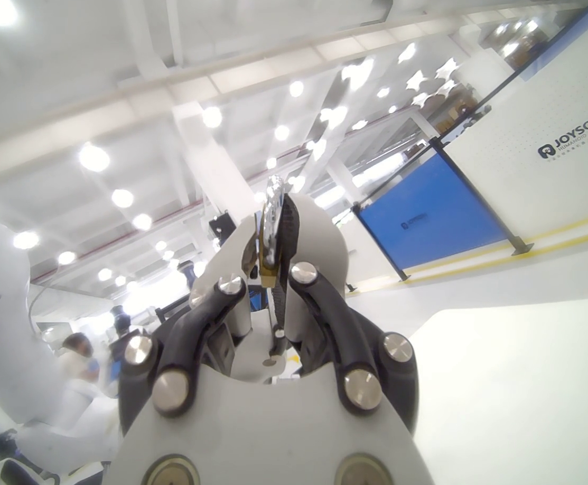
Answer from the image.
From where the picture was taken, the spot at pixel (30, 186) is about 94.3 in away.
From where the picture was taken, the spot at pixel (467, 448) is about 13.2 in away.
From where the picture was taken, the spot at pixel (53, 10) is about 59.0 in away.
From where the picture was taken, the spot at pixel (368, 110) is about 191.3 in away.
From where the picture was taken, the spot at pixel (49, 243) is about 130.5 in away.
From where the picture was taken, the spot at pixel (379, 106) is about 195.4 in away.
